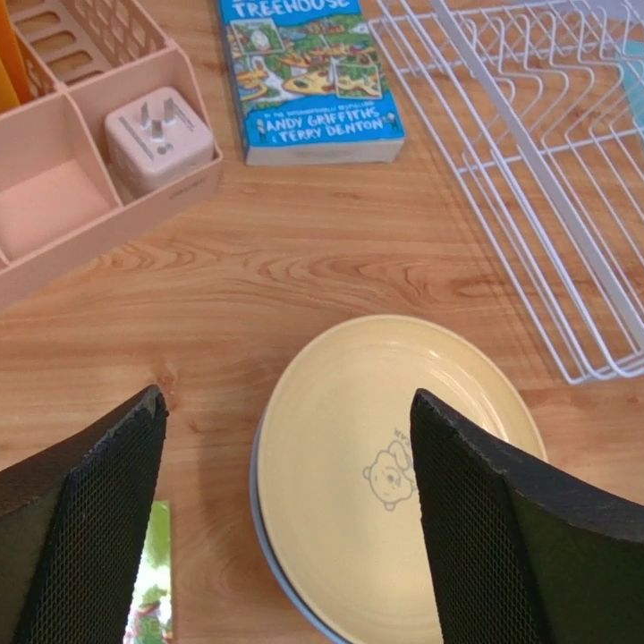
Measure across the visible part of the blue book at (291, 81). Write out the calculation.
Real span: about 13.4 cm
Opposite edges: (232, 83), (386, 78)
Span in pixels = sqrt((386 - 232)^2 + (83 - 78)^2) = 154 px
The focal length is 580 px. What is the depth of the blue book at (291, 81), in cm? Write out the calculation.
Depth = focal length * real span / span in pixels = 580 * 13.4 / 154 = 50.5 cm
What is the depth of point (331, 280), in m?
0.443
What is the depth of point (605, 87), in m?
0.605
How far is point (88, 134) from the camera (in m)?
0.355
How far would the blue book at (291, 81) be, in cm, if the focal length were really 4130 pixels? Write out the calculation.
Depth = focal length * real span / span in pixels = 4130 * 13.4 / 154 = 359.4 cm
